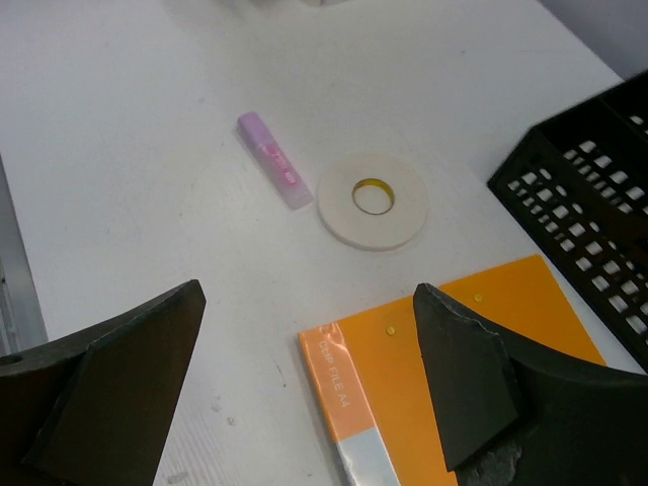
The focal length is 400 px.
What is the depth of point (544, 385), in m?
0.065
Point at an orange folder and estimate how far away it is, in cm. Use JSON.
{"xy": [396, 367], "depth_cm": 31.7}
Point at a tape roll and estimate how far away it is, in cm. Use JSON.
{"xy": [372, 199], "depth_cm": 39.2}
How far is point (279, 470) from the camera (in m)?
0.291
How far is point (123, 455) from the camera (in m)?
0.093
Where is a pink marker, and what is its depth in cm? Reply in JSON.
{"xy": [273, 160], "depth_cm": 38.8}
